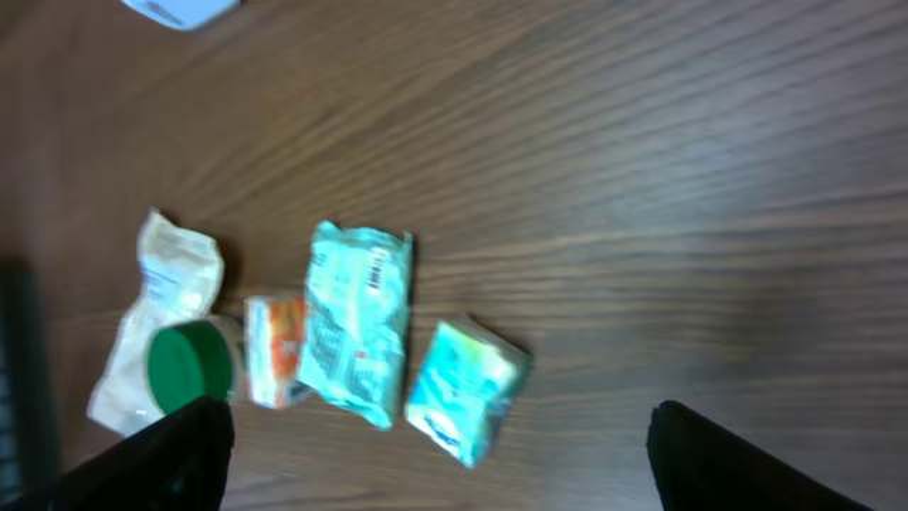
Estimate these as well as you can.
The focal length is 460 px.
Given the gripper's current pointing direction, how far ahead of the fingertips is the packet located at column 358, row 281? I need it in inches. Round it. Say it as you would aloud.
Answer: Eight inches
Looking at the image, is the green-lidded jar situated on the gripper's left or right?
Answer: Left
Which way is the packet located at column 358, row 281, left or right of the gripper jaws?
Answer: Left
